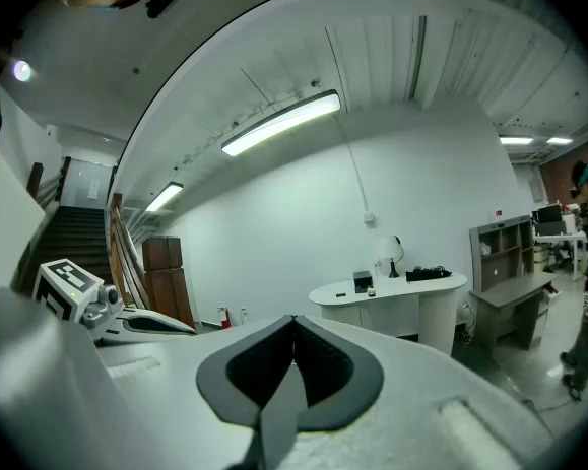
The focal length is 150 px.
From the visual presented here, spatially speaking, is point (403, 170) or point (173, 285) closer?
point (173, 285)

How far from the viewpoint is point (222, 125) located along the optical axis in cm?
145.4

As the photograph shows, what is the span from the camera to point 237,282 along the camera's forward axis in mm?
2089

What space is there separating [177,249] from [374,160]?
1769mm

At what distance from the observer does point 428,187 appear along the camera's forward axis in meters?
1.152

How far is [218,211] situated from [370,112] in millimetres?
2464

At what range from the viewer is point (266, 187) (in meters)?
1.907

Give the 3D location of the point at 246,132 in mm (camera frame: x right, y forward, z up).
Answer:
(-439, 1240, 946)

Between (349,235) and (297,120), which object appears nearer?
(297,120)

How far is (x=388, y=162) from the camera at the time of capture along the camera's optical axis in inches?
51.85

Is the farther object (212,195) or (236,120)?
(212,195)

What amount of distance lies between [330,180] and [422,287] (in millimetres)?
1293

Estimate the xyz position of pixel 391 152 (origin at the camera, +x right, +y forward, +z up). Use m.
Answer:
(0.984, 1.301, 0.845)

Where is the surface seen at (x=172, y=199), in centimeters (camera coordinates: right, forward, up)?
(-268.6, 284.8, 80.3)

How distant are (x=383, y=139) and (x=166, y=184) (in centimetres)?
330.5

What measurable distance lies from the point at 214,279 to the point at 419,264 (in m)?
2.766

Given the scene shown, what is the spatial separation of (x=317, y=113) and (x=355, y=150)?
1.919 feet

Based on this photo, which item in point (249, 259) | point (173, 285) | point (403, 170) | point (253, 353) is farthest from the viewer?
point (249, 259)

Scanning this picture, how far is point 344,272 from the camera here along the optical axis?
1.481m

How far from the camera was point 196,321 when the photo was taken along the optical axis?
2592 mm

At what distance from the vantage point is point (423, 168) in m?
1.163

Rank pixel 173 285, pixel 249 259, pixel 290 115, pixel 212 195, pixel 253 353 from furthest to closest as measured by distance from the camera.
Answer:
pixel 212 195 → pixel 249 259 → pixel 290 115 → pixel 173 285 → pixel 253 353

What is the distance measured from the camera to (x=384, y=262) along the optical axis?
1.318 metres
